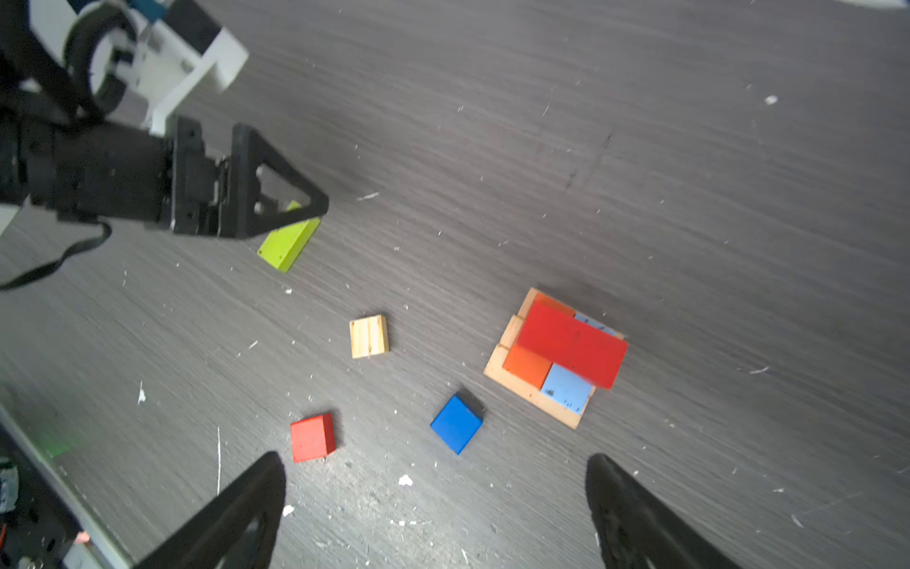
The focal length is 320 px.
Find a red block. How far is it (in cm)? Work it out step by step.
Position in the image: (311, 431)
Endpoints: (291, 442), (334, 433)
Span in pixels = √((334 − 291)² + (442 − 433)²) = 44 px
True span ≈ 3.6 cm
Distance from the camera = focal length × true span / span in pixels = 320 × 3.6 / 44 = 26.2 cm
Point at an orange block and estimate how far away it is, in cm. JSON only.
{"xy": [529, 366], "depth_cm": 22.5}
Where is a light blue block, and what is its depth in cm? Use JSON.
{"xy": [564, 388], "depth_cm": 21.8}
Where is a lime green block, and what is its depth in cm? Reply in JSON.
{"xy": [286, 242], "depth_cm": 30.5}
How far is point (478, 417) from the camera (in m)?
0.252
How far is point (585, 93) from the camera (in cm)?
29.0
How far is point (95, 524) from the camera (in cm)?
30.2
